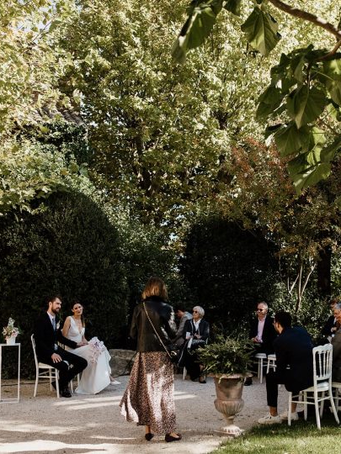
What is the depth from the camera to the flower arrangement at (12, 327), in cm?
1107.0
